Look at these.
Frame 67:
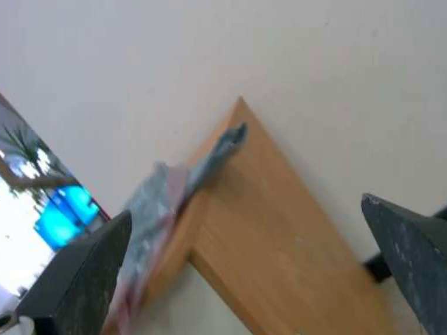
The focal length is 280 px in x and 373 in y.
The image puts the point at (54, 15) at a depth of 57.8 centimetres.
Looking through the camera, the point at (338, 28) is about 49.2 centimetres away.
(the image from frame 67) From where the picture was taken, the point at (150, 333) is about 29.6 centimetres away.
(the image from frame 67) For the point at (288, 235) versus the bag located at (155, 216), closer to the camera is the bag located at (155, 216).
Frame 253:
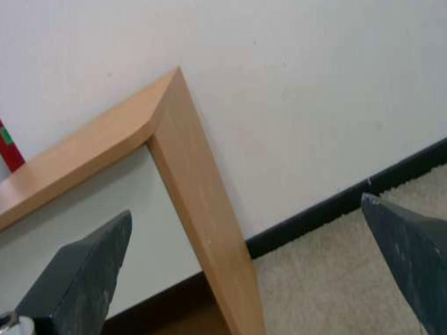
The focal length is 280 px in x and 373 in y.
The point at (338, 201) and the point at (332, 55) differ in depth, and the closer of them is the point at (332, 55).
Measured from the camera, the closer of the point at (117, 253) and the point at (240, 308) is the point at (117, 253).
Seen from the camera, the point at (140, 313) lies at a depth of 73.6 centimetres.
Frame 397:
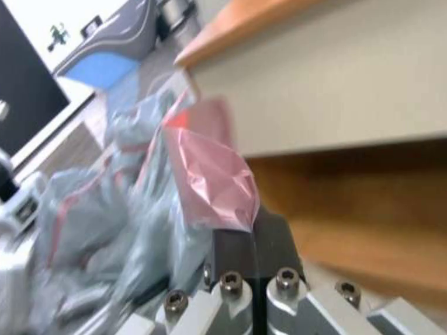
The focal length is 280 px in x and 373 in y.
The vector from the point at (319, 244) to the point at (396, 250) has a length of 14.0 centimetres.
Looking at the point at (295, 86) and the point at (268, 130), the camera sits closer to the point at (295, 86).
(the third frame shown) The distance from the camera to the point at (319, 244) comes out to 58.4 centimetres.
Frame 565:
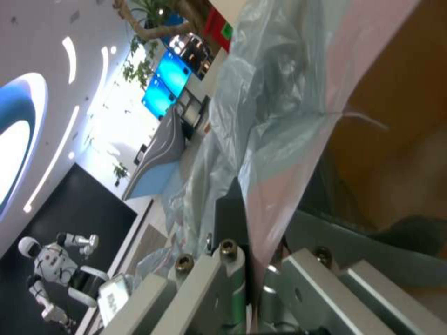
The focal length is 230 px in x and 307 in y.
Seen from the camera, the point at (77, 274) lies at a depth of 254.9 centimetres.
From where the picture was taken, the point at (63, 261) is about 249.3 centimetres away.
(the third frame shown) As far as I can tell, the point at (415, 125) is 33.0 centimetres from the camera.
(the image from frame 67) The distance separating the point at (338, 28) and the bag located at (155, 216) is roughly 39.7 centimetres.
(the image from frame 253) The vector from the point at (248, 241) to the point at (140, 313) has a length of 32.4 centimetres.
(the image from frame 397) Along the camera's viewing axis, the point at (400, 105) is 32.6 centimetres out.
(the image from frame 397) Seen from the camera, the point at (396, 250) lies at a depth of 48.8 centimetres.
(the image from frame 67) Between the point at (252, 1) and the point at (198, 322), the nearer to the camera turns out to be the point at (198, 322).
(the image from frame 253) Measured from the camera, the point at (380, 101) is 71.1 centimetres away.
